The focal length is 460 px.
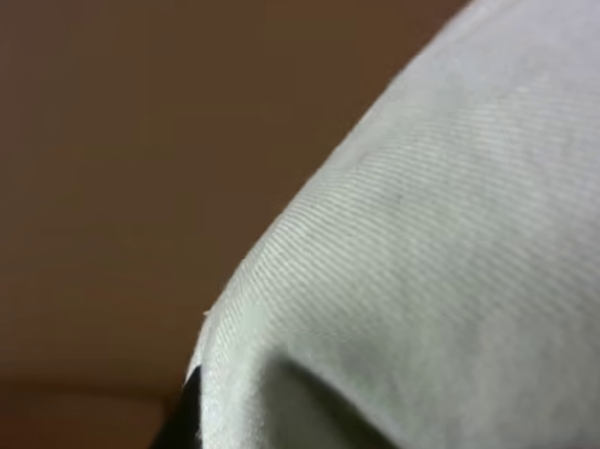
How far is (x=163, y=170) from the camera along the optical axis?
18.33 inches

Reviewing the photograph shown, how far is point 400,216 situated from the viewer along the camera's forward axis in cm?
7.0

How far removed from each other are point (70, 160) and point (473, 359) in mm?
455

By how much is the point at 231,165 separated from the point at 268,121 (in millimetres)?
65

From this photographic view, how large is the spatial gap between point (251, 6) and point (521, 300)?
352 millimetres

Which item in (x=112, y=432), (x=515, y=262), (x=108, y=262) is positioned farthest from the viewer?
(x=112, y=432)

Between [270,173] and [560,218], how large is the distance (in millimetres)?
438

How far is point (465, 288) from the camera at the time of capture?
0.218 feet

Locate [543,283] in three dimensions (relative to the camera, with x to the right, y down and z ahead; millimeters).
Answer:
(32, 8, 64)

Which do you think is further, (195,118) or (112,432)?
(112,432)

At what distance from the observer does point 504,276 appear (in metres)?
0.065

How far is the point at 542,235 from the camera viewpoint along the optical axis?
64mm

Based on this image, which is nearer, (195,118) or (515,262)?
(515,262)

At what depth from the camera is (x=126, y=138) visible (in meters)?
0.428

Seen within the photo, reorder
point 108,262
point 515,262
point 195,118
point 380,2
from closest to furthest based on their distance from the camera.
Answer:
point 515,262
point 380,2
point 195,118
point 108,262

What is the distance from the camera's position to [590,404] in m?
0.064

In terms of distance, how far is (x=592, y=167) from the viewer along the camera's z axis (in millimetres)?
65

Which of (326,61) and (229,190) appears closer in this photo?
(326,61)

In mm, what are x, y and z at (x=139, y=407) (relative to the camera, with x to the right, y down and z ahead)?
(-307, 349, 857)

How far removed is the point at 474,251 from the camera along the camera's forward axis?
0.218ft

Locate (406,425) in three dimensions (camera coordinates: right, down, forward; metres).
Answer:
(0.015, 0.030, 0.070)

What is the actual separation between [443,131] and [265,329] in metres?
0.042
